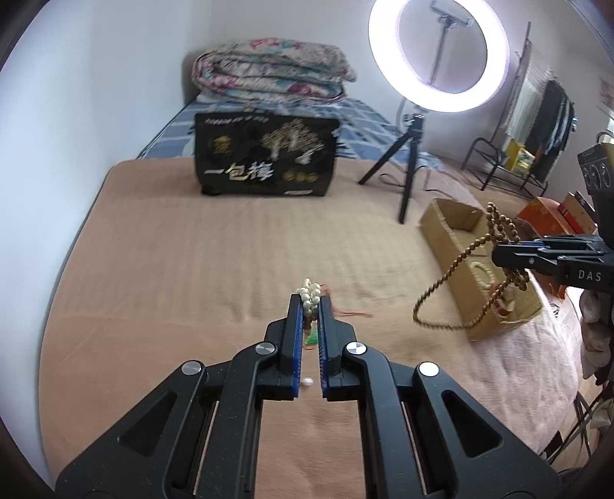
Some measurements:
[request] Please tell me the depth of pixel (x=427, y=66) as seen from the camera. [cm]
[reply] 26.9 centimeters.
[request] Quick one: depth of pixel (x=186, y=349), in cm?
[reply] 20.6 centimeters.
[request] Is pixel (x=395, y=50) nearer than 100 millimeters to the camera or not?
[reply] No.
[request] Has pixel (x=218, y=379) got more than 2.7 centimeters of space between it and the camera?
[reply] Yes.
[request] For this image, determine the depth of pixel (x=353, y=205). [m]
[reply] 0.434 meters.
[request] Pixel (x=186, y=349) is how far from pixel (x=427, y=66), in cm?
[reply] 51.8 centimeters.
